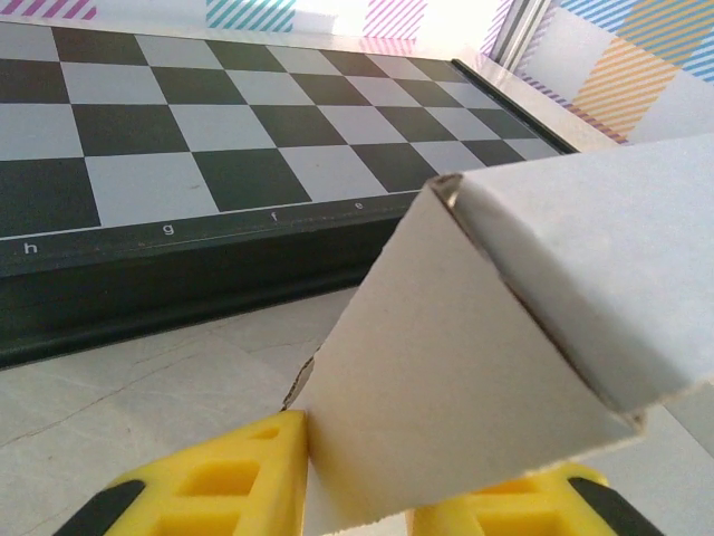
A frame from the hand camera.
**With pixel columns counted from the left edge, is the checkered chessboard located at (127, 128)'s column minus the centre column positive or negative?**
negative

**Swinging the camera to the left, is the paper box located at (533, 306) lost from view later or earlier than the middle of the current shot?**
earlier

